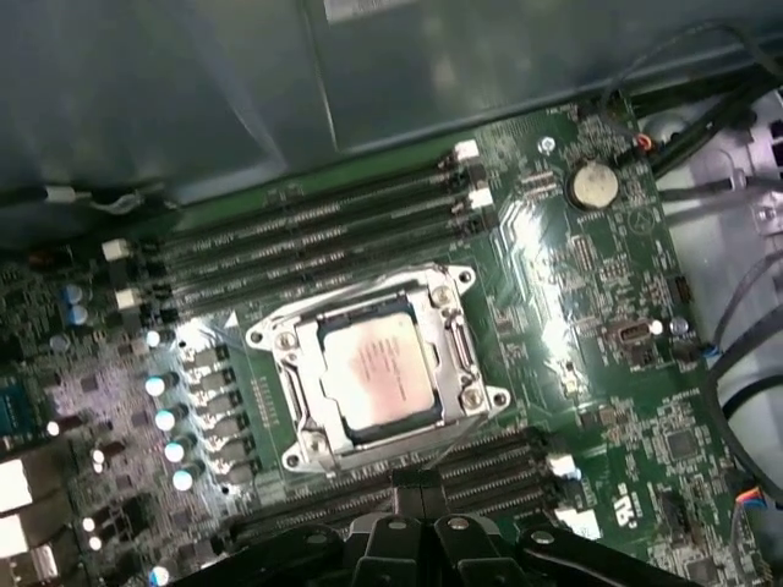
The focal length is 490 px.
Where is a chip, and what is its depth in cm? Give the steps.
Location: (683, 445)
Edges: (668, 448), (696, 441)
Size in the image = sqrt((696 - 668)^2 + (448 - 441)^2) = 29 px
True size ≈ 1.3 cm
Distance from the camera = focal length * true size / size in the image = 490 * 1.3 / 29 = 22.0 cm
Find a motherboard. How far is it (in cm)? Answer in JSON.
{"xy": [463, 305], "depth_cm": 21.4}
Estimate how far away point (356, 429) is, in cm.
20.8
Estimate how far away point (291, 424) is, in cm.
21.0
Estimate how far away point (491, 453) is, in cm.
21.0
